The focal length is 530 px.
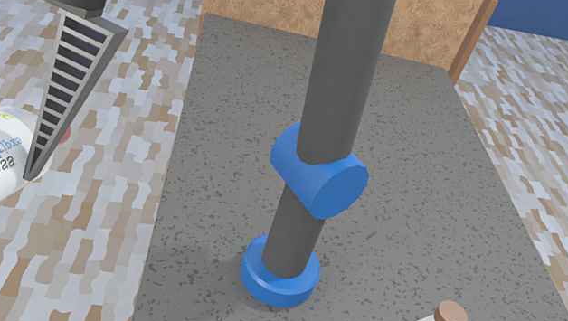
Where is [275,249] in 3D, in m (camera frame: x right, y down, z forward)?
(-0.010, 0.108, 0.647)

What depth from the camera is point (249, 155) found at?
90.0 centimetres

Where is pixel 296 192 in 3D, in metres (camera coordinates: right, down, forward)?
(0.013, 0.034, 0.575)

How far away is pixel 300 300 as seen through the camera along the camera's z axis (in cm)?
67.5

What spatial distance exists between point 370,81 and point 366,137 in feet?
1.777

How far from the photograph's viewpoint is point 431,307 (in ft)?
2.417

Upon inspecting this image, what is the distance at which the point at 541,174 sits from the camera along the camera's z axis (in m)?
2.610

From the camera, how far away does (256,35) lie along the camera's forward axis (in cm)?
125.4

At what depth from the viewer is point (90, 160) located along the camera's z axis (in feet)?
6.248

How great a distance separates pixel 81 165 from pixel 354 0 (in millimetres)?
1638

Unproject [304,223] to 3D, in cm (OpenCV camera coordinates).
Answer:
(2.3, 7.2, 60.7)

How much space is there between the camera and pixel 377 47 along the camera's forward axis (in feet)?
1.530

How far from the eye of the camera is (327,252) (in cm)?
77.0

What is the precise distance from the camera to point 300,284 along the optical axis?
0.667 meters
